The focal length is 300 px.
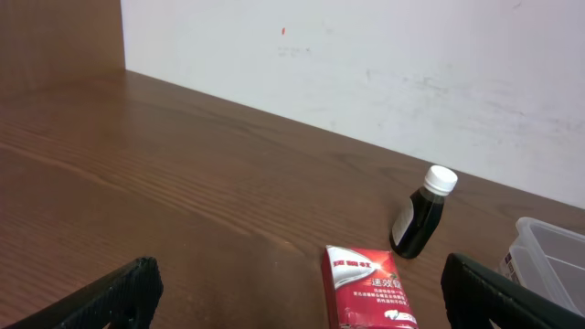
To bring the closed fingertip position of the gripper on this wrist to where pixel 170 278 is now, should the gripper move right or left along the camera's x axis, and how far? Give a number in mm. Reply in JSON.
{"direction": "left", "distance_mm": 113}

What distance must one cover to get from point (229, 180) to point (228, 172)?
20mm

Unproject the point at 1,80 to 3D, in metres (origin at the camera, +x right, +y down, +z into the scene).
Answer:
(-0.458, -0.132, 0.460)

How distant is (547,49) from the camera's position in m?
0.458

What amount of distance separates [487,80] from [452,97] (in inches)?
2.30

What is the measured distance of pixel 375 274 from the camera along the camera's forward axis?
0.897 feet

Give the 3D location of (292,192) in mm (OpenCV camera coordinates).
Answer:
(-3, 38, 417)

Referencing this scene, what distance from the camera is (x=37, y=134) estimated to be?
40.9 cm

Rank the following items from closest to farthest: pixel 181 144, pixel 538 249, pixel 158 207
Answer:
pixel 538 249 → pixel 158 207 → pixel 181 144

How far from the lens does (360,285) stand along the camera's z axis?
10.25 inches

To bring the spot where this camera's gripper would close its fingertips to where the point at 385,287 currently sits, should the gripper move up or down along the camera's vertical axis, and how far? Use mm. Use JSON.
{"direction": "down", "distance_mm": 74}

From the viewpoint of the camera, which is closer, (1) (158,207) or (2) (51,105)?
(1) (158,207)

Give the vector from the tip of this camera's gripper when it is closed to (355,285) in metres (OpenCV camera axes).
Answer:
(0.054, 0.072, 0.164)

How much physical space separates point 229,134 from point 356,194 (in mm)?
239

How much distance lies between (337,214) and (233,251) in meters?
0.151

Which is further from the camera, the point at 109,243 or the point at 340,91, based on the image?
the point at 340,91

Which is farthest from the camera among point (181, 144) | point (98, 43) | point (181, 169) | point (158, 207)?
point (98, 43)

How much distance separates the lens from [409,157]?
592 millimetres

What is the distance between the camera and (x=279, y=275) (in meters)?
0.296

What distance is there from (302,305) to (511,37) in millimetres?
507

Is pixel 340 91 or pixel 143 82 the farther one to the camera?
pixel 143 82

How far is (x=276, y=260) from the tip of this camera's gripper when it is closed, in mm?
226

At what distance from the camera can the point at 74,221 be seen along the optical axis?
0.984 ft

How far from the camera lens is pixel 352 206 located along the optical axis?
1.373ft

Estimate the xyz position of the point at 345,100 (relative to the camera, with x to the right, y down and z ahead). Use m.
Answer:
(0.099, -0.127, 0.576)

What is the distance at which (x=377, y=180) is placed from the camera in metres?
0.490

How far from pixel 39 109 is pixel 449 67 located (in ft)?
2.210
